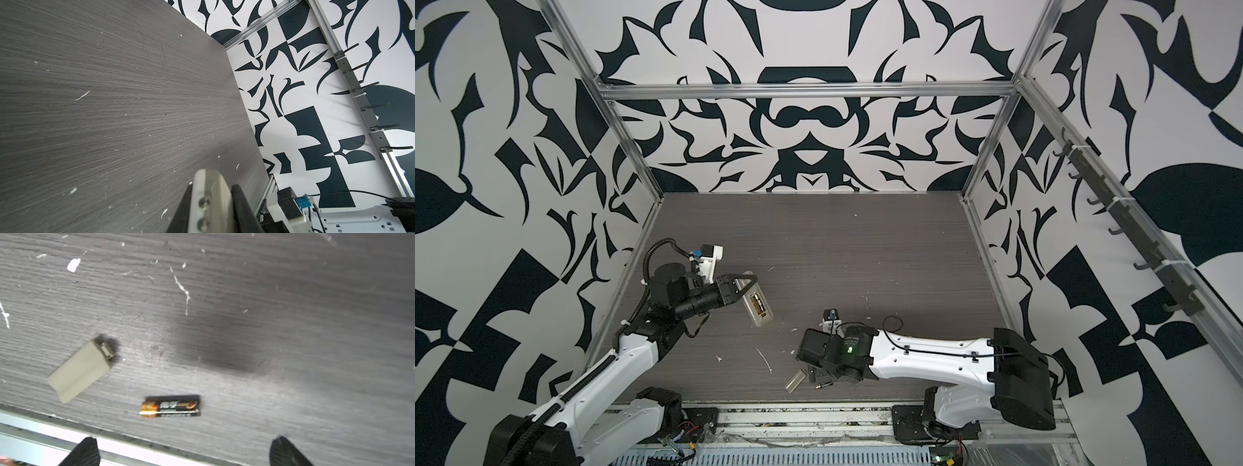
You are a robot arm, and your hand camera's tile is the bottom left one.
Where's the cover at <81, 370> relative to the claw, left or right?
left

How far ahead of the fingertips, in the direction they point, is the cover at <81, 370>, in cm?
7.3

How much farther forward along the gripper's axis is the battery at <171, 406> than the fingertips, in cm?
5.8

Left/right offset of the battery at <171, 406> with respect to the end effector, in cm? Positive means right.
-0.9

